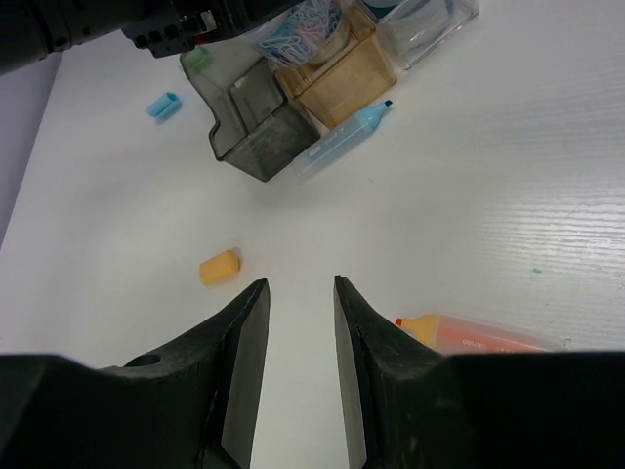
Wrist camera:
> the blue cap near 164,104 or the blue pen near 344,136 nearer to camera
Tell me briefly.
The blue pen is nearer the lens.
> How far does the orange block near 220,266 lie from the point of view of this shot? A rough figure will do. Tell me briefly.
The camera is 358 mm from the orange block near 220,266.
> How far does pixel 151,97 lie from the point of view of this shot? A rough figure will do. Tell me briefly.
527 mm or so.
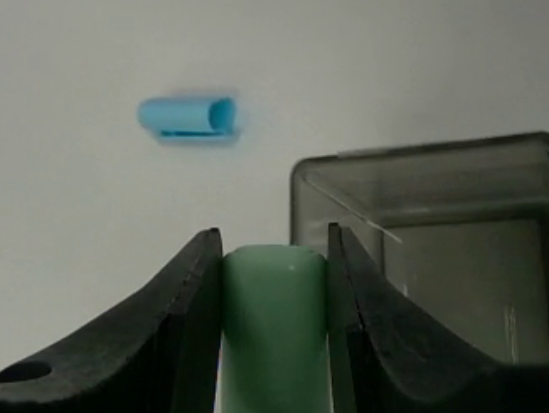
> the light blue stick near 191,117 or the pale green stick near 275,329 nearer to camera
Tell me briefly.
The pale green stick is nearer the lens.
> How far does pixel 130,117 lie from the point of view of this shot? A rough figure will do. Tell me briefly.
The camera is 331 mm from pixel 130,117.
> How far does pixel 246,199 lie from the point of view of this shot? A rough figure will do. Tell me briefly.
291 mm or so.
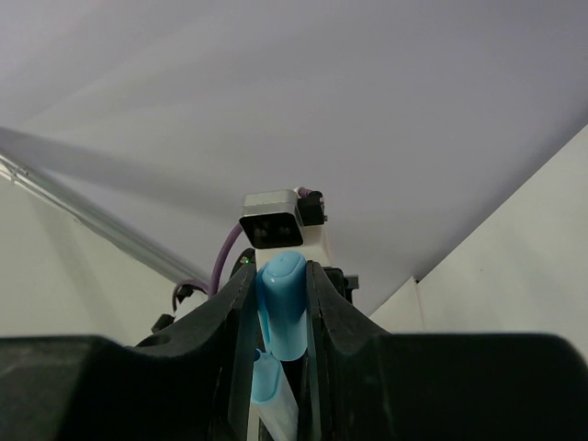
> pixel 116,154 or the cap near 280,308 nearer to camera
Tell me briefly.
The cap near 280,308 is nearer the lens.
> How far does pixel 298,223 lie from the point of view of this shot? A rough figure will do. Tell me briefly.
The camera is 265 mm from pixel 298,223.
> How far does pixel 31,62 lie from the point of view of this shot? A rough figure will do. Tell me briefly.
623 mm or so.
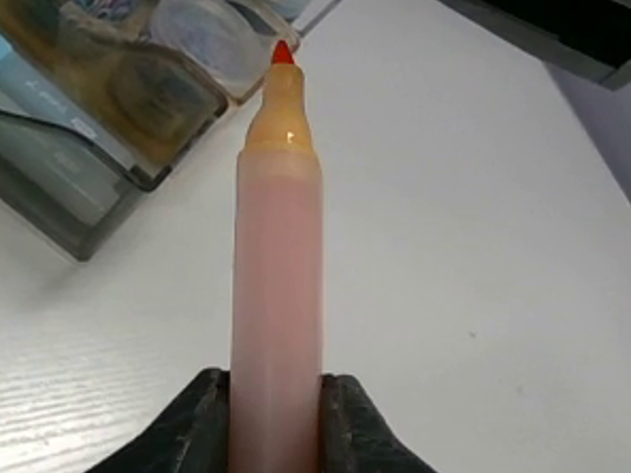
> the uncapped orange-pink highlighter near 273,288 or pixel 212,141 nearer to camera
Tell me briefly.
The uncapped orange-pink highlighter near 273,288 is nearer the lens.
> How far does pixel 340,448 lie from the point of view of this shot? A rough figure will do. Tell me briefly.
The camera is 104 mm from pixel 340,448.
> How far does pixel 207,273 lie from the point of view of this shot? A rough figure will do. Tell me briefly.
405 mm or so.
